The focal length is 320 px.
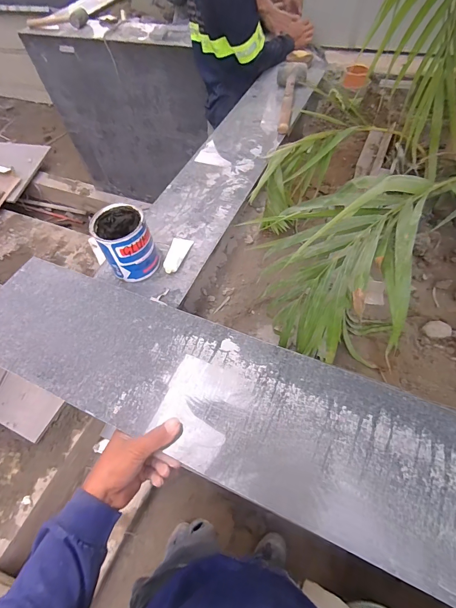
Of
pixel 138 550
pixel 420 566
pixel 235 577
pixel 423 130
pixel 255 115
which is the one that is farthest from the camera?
pixel 138 550

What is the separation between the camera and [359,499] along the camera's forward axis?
1.291ft

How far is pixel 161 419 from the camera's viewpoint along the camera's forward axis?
466 millimetres

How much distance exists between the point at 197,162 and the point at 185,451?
2.366 feet

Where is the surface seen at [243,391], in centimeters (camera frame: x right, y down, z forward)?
(2.3, 13.1, 48.2)

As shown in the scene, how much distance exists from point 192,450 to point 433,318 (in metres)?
0.567

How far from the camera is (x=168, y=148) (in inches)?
71.14

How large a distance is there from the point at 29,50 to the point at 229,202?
5.372 ft

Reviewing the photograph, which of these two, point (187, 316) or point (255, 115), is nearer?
point (187, 316)

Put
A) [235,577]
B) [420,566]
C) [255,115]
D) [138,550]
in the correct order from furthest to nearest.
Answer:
[138,550], [255,115], [235,577], [420,566]

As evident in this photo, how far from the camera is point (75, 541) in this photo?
0.372 metres

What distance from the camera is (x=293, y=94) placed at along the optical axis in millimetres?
985

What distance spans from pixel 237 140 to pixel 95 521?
3.045ft

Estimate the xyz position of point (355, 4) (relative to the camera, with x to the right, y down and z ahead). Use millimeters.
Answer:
(462, -1087, 1164)

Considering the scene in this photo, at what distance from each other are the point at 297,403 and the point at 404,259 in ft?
0.794

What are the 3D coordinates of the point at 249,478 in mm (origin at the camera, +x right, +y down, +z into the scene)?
(29, 228, 420)

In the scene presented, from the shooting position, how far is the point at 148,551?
1.237 meters

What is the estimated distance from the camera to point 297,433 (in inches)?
17.46

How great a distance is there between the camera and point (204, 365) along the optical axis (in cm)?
51.0

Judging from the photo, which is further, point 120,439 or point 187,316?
point 187,316

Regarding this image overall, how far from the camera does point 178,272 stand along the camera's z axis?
2.198 ft

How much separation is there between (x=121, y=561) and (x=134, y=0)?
278.9 cm

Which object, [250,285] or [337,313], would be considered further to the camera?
[250,285]
